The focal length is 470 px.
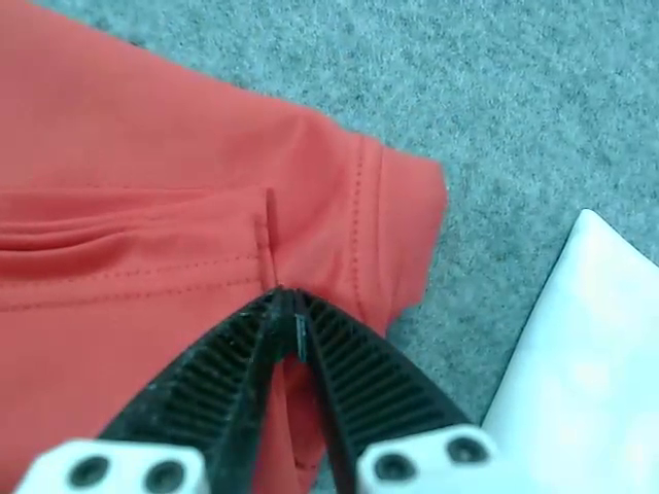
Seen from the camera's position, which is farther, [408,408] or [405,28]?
[405,28]

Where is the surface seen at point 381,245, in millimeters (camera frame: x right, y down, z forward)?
(18, 2, 146)

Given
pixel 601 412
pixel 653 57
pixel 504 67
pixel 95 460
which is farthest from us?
pixel 653 57

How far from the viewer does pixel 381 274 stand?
0.475 ft

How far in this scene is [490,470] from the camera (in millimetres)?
73

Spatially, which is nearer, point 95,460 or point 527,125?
point 95,460

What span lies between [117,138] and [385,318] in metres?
0.098

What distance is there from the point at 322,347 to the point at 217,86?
91 millimetres

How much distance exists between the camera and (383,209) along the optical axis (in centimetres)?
14.8

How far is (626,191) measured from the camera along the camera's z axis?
0.208 meters

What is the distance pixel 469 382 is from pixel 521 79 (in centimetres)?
12.4

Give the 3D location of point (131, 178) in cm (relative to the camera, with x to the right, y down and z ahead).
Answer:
(-5.7, -1.9, 14.0)

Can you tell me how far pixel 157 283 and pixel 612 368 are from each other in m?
0.160

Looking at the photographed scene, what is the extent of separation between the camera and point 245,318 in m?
0.116

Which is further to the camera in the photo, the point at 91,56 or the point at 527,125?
the point at 527,125

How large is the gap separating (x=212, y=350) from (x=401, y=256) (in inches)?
2.76

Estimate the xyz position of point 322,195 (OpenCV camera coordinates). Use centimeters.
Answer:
(0.0, -1.5, 14.9)

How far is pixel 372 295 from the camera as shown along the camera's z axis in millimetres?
143

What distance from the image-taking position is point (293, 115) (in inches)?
5.91

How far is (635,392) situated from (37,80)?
0.738ft

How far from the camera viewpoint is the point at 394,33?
0.178 m

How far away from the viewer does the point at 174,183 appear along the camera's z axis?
0.143 m

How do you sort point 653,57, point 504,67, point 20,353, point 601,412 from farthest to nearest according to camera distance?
point 653,57
point 504,67
point 601,412
point 20,353
